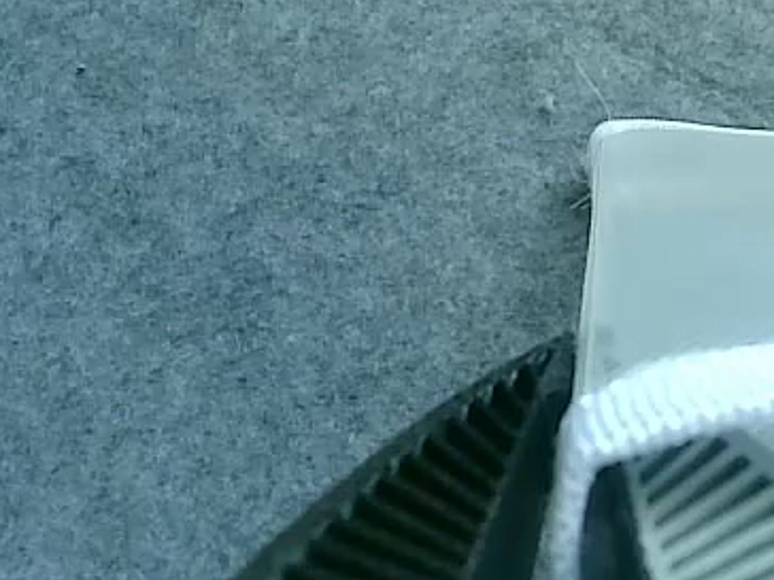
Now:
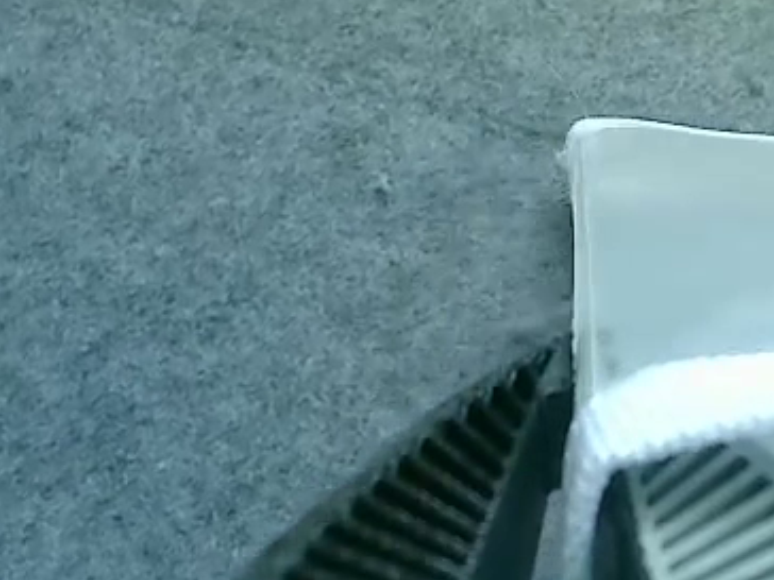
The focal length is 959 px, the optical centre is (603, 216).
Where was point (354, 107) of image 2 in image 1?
[529, 20]
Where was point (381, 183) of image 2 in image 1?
[546, 103]
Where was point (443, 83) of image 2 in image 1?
[623, 13]
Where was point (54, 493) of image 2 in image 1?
[183, 343]
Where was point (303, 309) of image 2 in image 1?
[450, 213]
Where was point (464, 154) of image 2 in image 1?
[635, 88]
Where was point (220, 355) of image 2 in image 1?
[362, 243]
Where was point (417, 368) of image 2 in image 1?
[556, 294]
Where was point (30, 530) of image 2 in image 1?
[157, 374]
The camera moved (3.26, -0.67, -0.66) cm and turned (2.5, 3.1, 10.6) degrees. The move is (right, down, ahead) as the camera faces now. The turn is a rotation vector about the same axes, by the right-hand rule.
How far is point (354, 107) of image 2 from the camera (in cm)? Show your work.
In image 1: (529, 20)
Lens distortion: small
Corrected for the turn = (529, 20) rotated by (-2.5, -3.1, -10.6) degrees = (447, 84)
Shift in x = 447 - 354 = 93 px
Pixels from centre = 447 - 603 = -156 px
Depth = (focal length * move right - pixels from centre * move ahead) / shift = (959 * 3.26 - (-156) * (-0.66)) / 93 = (3126.34 - 102.96) / 93 = 3023.38 / 93 = 32.5 cm
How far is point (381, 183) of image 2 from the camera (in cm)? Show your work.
In image 1: (546, 103)
Lens distortion: small
Corrected for the turn = (546, 103) rotated by (-2.5, -3.1, -10.6) degrees = (478, 162)
Shift in x = 478 - 381 = 97 px
Pixels from centre = 478 - 603 = -125 px
Depth = (focal length * move right - pixels from centre * move ahead) / shift = (959 * 3.26 - (-125) * (-0.66)) / 97 = (3126.34 - 82.5) / 97 = 3043.84 / 97 = 31.4 cm
